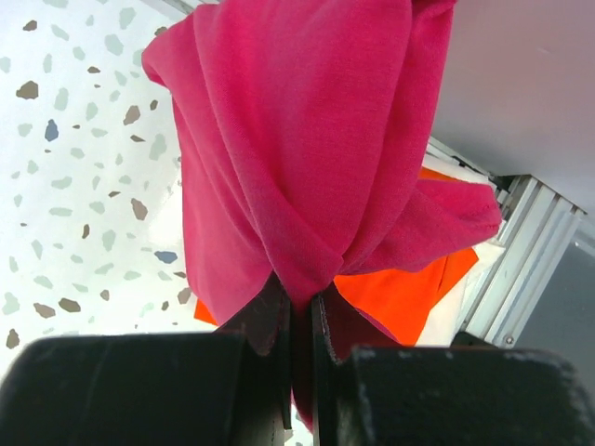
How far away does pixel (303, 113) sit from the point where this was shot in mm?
About 110mm.

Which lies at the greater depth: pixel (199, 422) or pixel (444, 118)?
Pixel (444, 118).

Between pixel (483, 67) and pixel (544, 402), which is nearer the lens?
Pixel (544, 402).

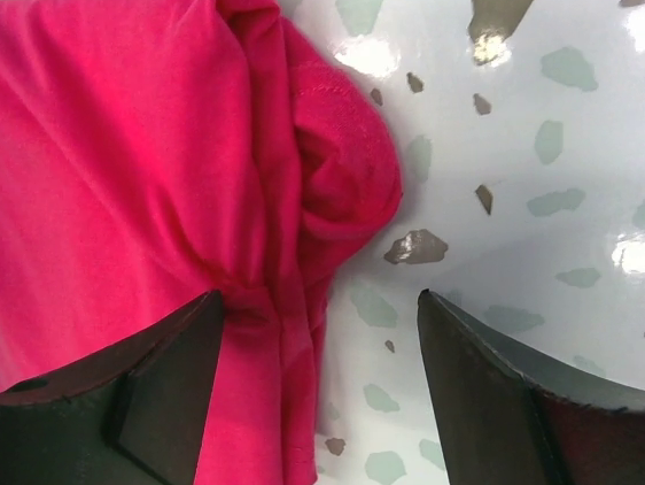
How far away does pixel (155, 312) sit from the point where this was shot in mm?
About 161mm.

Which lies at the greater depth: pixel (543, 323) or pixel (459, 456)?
Pixel (543, 323).

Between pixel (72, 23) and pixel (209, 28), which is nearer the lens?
Pixel (209, 28).

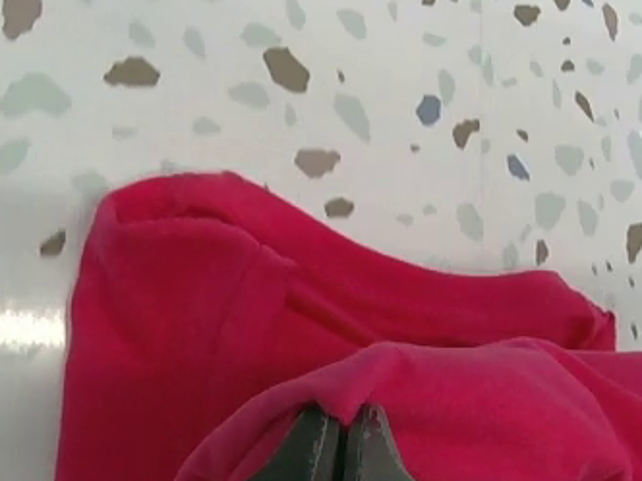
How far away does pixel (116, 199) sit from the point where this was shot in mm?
About 260mm.

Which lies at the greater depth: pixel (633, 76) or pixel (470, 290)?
Pixel (633, 76).

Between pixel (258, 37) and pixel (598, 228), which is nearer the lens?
Pixel (258, 37).

